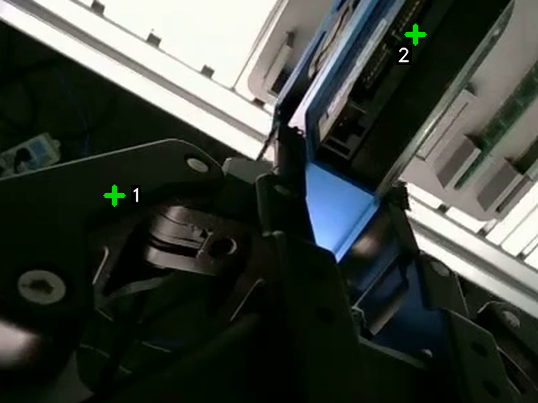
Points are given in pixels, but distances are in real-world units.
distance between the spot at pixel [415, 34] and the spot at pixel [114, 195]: 0.08 meters
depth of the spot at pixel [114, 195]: 0.09 meters
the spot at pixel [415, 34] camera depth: 0.13 meters
